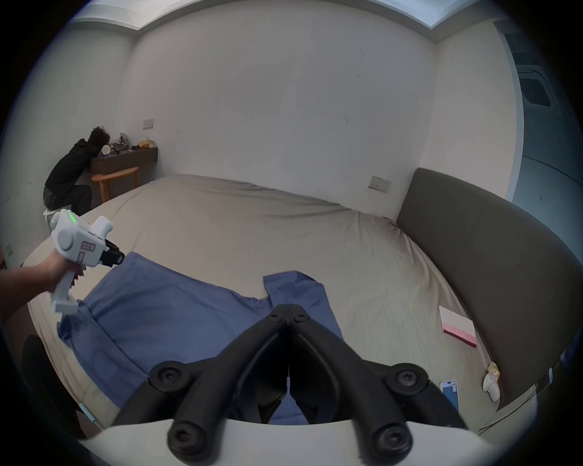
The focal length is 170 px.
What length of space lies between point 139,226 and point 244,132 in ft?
3.20

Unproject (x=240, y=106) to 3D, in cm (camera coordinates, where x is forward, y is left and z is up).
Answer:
(102.5, 38.6, 95.2)

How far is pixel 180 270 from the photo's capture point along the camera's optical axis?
42.8cm

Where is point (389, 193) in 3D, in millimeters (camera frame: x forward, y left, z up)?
(1220, -783, 322)

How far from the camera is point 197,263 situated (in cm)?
47.1

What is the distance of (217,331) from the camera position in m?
0.31

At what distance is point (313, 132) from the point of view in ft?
3.57

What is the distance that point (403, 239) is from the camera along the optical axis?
3.257ft

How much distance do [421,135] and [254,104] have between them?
131.7 centimetres

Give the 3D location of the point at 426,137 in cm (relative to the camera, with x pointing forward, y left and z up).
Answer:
(95.9, -108.5, 76.9)

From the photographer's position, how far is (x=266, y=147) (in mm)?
1168

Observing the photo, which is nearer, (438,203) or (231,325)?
(231,325)

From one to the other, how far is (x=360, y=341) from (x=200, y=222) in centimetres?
72.4

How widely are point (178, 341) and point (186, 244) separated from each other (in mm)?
360

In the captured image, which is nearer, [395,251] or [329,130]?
[395,251]

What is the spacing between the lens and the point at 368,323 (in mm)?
399

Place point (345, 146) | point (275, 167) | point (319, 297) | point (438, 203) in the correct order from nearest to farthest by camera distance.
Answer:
point (319, 297)
point (438, 203)
point (345, 146)
point (275, 167)

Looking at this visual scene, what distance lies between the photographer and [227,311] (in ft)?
1.19

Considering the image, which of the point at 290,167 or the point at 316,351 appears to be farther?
the point at 290,167

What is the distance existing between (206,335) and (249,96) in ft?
4.64

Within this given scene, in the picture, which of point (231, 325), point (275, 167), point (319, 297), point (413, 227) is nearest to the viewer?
point (231, 325)

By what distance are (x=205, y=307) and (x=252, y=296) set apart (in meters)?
0.12

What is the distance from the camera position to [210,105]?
1.02 meters
